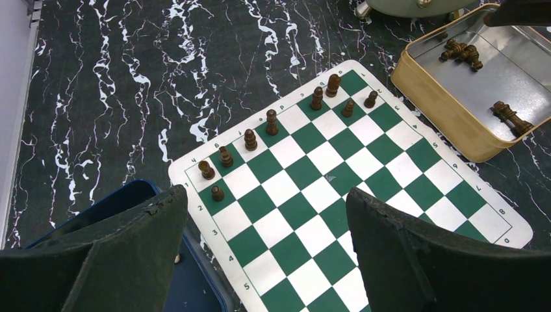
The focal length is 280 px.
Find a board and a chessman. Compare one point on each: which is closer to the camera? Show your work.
Board: at (274, 230), depth ≈ 34.2 cm
Chessman: at (501, 108), depth ≈ 38.5 cm
Comparison: 34.2 < 38.5
Closer: board
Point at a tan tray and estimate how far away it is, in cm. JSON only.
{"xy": [507, 58], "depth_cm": 43.5}
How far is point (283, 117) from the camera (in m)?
0.406
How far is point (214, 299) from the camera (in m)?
0.312
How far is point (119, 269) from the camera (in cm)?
8.3
